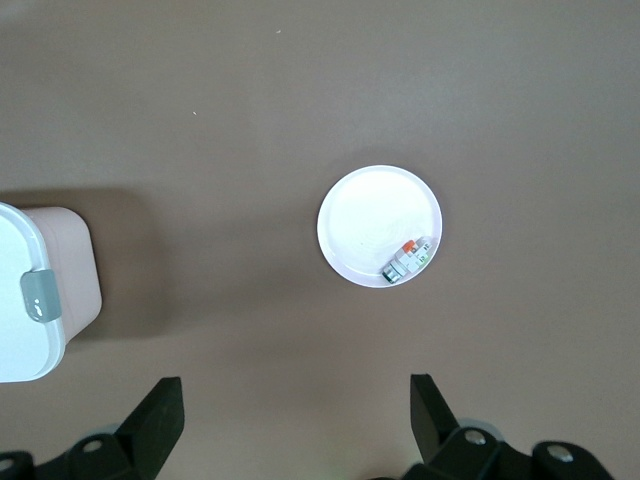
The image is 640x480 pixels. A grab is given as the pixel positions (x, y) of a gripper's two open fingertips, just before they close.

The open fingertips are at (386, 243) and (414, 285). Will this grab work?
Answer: Yes

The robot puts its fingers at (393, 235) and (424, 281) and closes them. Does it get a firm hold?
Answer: Yes

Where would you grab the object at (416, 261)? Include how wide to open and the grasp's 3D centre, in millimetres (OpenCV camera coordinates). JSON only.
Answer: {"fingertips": [[394, 287], [398, 240]], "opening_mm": 75, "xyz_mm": [114, 35, 595]}

